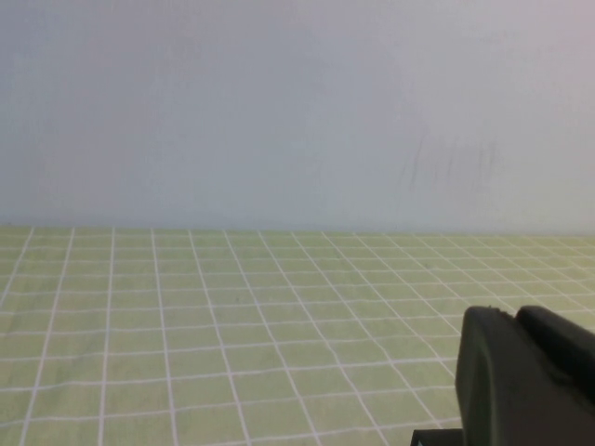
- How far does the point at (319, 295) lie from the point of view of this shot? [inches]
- 24.5 in.
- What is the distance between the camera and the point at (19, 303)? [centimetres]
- 53.5 cm.
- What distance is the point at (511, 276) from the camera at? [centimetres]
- 74.6 cm.
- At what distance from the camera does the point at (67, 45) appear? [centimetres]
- 64.2 cm.
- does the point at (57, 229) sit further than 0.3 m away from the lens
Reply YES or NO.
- YES.
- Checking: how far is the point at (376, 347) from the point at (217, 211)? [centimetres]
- 33.8 cm.
